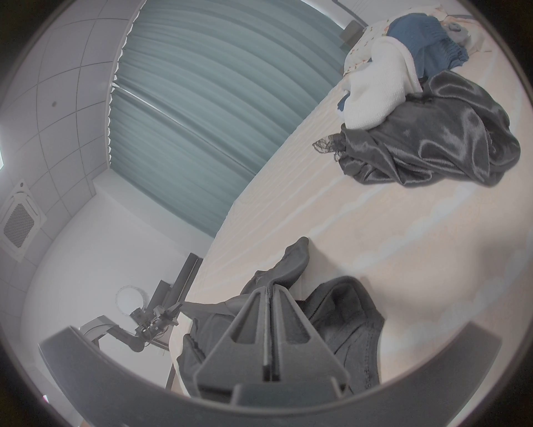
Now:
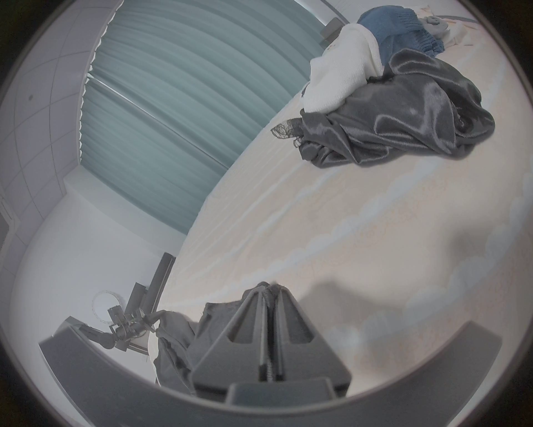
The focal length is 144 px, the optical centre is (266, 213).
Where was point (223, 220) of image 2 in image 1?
[257, 227]
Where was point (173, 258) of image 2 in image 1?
[199, 259]
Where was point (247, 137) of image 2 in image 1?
[274, 143]
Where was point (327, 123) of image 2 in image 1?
[372, 142]
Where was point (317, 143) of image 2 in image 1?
[360, 160]
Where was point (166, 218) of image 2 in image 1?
[193, 221]
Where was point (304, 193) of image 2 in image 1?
[348, 209]
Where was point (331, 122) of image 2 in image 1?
[375, 141]
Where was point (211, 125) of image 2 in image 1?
[238, 131]
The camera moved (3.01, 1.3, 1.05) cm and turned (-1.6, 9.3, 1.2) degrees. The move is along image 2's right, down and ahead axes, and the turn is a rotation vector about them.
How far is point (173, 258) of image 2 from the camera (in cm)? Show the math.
In image 1: (199, 259)
Lens distortion: too large to triangulate
Depth: about 203.1 cm
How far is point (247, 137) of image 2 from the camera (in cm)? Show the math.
In image 1: (274, 143)
Lens distortion: too large to triangulate
Depth: about 131.9 cm
